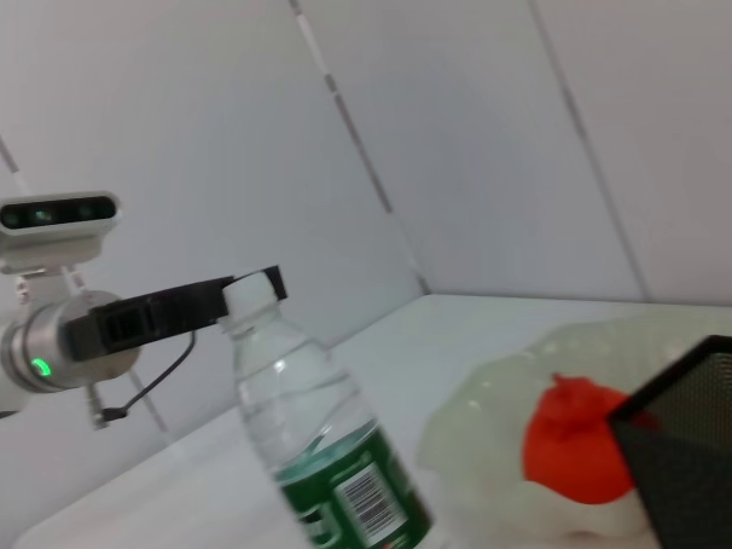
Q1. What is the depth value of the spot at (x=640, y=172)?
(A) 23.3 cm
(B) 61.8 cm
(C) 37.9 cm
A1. B

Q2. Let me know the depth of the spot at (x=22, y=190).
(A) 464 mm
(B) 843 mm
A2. B

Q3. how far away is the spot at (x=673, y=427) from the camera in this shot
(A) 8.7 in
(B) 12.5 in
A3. B

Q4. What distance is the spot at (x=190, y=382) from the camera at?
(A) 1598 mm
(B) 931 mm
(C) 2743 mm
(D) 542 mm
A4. B

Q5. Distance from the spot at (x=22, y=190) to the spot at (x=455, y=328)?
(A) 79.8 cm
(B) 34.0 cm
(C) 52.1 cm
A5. C

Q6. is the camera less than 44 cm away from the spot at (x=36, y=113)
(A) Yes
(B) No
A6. B

